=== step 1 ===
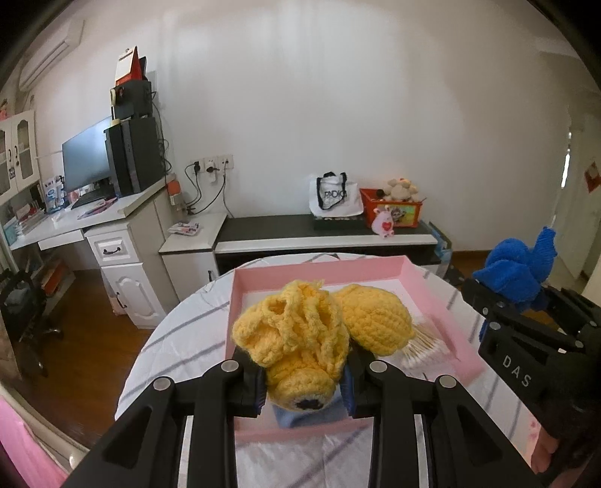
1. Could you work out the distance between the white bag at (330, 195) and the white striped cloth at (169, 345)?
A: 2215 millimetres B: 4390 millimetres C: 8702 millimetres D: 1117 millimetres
D
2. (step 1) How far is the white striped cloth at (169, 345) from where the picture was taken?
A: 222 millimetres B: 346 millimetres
B
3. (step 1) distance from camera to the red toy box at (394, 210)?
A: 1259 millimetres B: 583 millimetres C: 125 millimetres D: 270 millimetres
A
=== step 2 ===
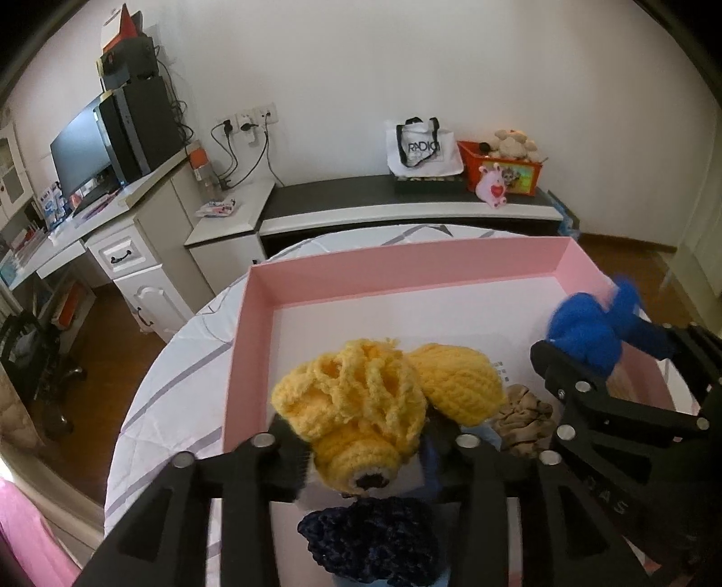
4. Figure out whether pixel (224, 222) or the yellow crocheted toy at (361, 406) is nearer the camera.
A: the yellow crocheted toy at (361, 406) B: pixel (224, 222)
A
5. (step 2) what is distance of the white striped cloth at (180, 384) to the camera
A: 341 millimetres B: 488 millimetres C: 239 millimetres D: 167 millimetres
C
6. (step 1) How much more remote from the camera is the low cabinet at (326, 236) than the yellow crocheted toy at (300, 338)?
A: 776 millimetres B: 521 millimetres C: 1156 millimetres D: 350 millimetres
C
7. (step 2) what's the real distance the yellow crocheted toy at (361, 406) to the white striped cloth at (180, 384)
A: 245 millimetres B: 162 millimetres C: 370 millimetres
A
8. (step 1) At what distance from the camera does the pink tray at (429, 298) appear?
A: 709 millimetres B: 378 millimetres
B
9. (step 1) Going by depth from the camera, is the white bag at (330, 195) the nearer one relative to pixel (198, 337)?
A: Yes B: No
B
